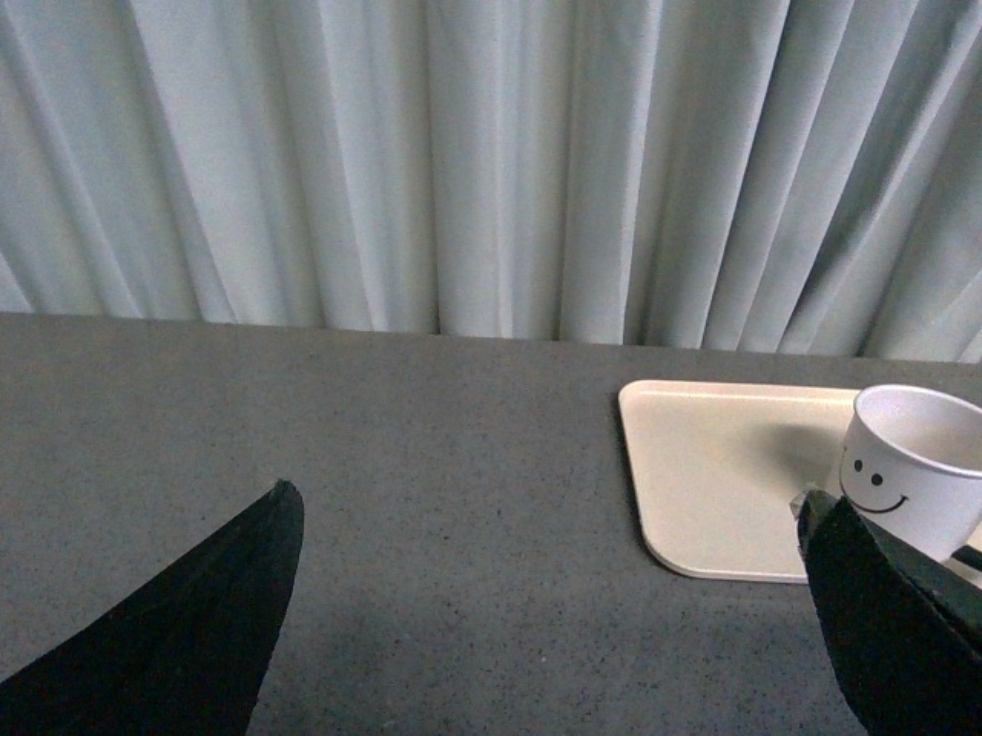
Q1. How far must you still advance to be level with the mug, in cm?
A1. About 19.5 cm

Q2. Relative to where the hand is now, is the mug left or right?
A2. Right

